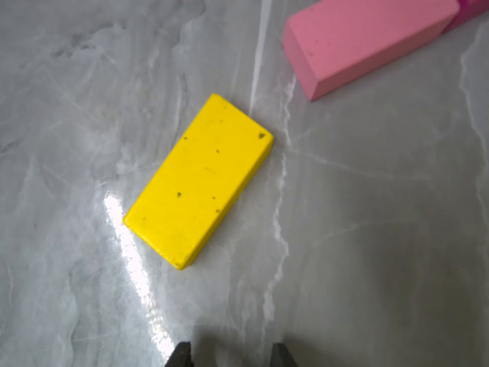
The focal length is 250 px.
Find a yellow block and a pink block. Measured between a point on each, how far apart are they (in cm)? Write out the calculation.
Yellow block: pixel (183, 203), depth ≈ 9.5 cm
Pink block: pixel (346, 36), depth ≈ 9.5 cm
Gap in the image plane ≈ 8.8 cm
Depth gap = 9.5 - 9.5 = 0.0 cm
Straight-line distance = sqrt(gap in the image plane^2 + depth gap^2) = sqrt(8.8^2 + 0.0^2) = 8.8 cm
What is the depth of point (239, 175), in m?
0.095
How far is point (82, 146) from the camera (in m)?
0.115
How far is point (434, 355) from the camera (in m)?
0.097
